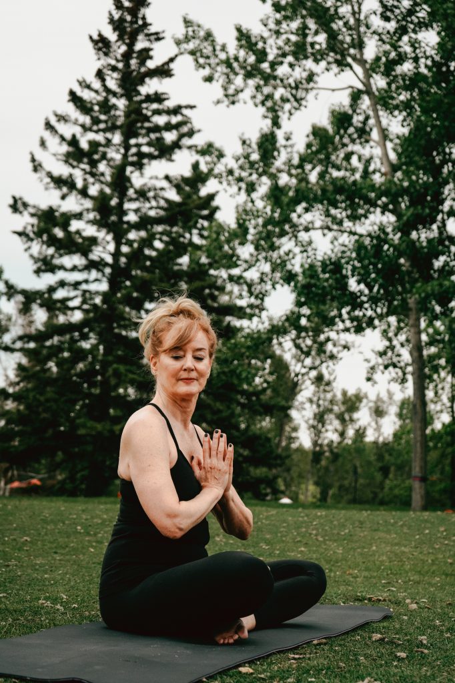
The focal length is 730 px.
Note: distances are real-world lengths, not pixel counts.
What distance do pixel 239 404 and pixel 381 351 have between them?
29.0 feet

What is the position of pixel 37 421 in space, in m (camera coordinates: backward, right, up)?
(-30.48, -7.92, -3.34)

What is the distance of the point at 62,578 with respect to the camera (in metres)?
6.68

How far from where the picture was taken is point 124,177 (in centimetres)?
3177

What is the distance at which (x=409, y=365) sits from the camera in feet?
86.1

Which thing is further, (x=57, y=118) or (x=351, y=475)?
(x=351, y=475)

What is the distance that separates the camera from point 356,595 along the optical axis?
6.30 metres

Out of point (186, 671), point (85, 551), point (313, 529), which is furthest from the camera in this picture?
point (313, 529)

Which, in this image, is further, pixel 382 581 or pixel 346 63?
pixel 346 63

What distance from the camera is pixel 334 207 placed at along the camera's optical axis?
77.3 ft

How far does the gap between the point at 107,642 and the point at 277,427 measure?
53.3m

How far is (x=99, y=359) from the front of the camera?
30.1 m

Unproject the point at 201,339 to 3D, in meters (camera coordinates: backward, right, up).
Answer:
(-4.25, -0.15, 0.01)

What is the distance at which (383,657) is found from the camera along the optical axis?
3.87 meters

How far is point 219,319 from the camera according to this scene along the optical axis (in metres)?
31.2

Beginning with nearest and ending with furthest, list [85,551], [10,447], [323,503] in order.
[85,551], [323,503], [10,447]

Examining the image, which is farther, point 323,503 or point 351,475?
point 351,475

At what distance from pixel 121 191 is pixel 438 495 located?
36463mm

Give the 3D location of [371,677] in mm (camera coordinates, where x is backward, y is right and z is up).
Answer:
(-3400, 667, -1562)

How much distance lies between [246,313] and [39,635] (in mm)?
21563

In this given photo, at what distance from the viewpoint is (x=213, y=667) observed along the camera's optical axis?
3377 mm

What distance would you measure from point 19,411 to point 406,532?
22095 millimetres

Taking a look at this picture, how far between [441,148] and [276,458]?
16.6 meters
